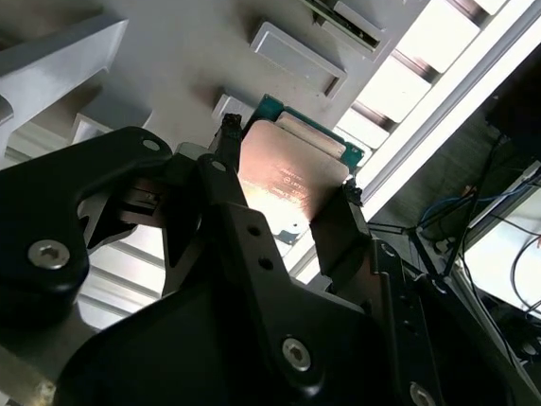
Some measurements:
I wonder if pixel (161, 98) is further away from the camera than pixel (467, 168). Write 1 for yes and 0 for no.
0
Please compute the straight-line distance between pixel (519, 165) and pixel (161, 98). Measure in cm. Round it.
about 129 centimetres
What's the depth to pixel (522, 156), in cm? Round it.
about 120 centimetres
